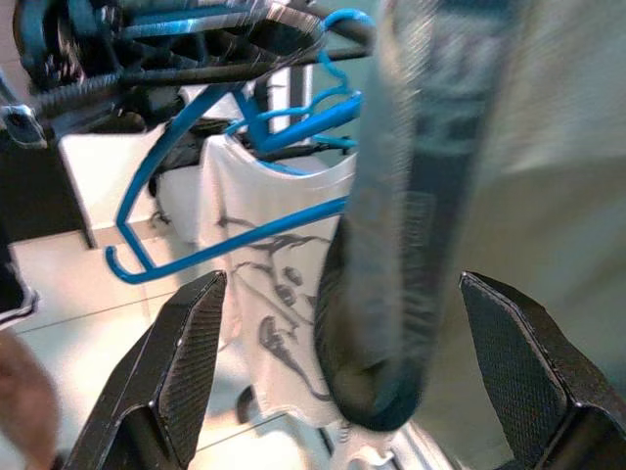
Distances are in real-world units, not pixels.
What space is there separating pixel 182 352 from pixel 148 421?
1.4 centimetres

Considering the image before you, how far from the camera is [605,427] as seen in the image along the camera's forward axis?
0.213ft

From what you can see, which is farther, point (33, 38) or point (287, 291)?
point (287, 291)

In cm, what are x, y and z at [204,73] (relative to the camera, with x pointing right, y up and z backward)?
(-3.3, 4.8, -12.1)

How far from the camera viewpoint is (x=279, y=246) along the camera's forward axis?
1.821 ft

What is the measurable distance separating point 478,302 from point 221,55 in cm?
10.1

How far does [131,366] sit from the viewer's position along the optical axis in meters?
0.07

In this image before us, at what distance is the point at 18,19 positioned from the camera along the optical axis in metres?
0.12

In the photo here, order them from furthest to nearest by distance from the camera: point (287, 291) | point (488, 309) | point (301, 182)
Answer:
1. point (287, 291)
2. point (301, 182)
3. point (488, 309)

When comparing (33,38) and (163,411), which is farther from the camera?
(33,38)

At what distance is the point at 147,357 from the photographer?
74 mm

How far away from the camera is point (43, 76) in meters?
0.12

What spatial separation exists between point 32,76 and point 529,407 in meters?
0.16

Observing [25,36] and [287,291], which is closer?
[25,36]

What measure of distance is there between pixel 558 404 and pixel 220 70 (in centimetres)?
11.8

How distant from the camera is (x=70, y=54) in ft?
0.41

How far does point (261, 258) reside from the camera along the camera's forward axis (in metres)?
0.59

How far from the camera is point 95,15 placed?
124 millimetres

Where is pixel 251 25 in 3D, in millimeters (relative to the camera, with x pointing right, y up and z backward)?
(-17, 59, -113)

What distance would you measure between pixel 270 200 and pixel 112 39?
1.262ft

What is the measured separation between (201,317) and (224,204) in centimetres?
47.5

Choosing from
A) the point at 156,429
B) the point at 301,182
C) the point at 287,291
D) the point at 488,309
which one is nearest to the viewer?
the point at 156,429

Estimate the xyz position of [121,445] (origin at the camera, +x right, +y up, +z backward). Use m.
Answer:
(-0.031, -0.035, -0.063)
